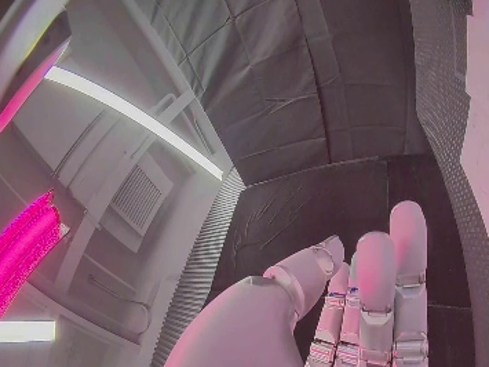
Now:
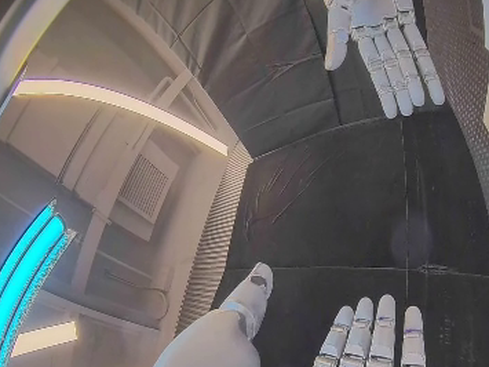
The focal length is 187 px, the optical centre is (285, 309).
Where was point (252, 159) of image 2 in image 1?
[245, 187]
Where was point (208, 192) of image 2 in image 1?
[199, 213]
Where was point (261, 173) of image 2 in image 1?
[252, 201]
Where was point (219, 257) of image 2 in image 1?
[205, 277]
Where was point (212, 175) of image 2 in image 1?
[205, 198]
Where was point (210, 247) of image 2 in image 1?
[196, 267]
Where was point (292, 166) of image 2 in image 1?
[282, 197]
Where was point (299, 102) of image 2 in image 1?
[294, 138]
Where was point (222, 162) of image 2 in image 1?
[215, 186]
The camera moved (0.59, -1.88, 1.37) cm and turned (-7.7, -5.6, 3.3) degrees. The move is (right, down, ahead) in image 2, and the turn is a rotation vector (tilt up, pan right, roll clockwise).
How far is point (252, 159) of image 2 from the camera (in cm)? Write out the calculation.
In image 1: (245, 187)
Lens distortion: too large to triangulate
Depth by eye ≈ 127.1 cm
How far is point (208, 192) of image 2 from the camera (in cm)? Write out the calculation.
In image 1: (199, 213)
Lens distortion: too large to triangulate
Depth by eye ≈ 148.5 cm
